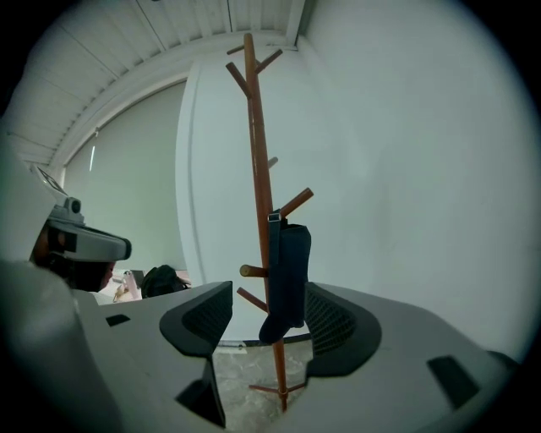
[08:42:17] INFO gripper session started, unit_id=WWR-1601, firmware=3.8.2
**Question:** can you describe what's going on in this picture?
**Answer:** a wide, round-edged camera view looks past two dark ribbed gripper fingers at a tall wooden stand with short pegs. a dark item hangs on the stand, with pale walls behind it and a white slatted ceiling above. off to the left there's a grey and black device and some clutter further back.

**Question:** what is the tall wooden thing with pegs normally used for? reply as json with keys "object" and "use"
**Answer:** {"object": "coat stand", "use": "hanging coats, hats and bags"}

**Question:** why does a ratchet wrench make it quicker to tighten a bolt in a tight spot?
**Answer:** it turns the bolt in one direction and swings back freely in the other, so you don't have to lift it off and reset it each time.

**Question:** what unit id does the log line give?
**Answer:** the unit id in the log is WWR-1601.

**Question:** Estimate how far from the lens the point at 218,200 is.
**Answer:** 27.7 inches

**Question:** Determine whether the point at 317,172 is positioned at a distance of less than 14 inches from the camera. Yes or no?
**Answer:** no

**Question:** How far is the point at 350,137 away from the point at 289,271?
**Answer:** 31.5 inches

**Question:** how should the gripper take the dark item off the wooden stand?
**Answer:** grip it gently and lift it up and clear of the peg before pulling it away, so the stand doesn't tip.

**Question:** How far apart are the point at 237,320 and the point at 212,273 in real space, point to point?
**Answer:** 13.6 inches

